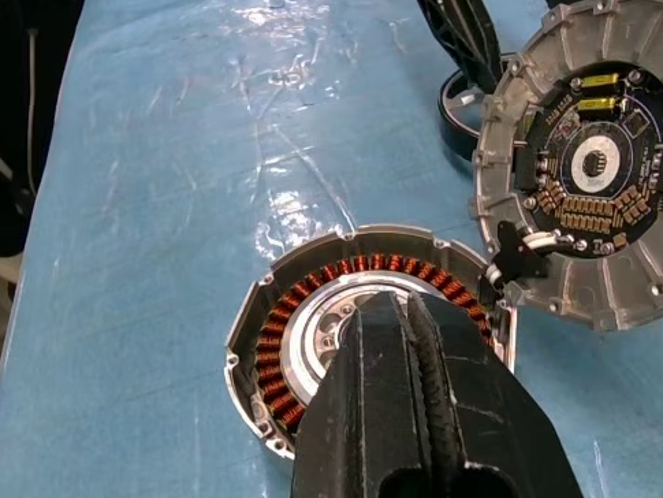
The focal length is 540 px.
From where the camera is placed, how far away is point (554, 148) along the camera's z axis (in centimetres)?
16.3

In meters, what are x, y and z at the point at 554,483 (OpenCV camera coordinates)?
(0.025, 0.026, 0.059)

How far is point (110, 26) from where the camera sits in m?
0.469

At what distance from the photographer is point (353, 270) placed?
0.189 meters

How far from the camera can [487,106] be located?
0.182 metres

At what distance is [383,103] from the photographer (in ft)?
1.039

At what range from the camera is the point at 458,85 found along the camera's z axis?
0.266 meters

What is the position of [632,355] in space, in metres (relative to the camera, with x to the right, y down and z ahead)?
(0.104, 0.037, 0.184)

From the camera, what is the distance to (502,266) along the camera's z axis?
173 mm

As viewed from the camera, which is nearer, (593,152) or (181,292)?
(593,152)

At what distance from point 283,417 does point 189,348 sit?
0.075m

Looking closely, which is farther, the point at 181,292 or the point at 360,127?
the point at 360,127

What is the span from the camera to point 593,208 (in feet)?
0.489

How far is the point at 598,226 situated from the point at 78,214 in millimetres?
262

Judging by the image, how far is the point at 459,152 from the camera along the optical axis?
26.6 centimetres

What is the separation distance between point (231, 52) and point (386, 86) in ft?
0.432

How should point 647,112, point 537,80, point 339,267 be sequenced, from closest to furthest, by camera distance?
point 647,112
point 537,80
point 339,267

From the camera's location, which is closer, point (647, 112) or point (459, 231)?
point (647, 112)

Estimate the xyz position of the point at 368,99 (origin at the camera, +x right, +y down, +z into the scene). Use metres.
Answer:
(0.022, -0.089, 0.323)

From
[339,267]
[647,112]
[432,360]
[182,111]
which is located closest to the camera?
[432,360]

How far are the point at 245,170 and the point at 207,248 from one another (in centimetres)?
5.8

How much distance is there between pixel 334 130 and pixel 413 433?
0.260 m

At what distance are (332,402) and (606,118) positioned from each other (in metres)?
0.122
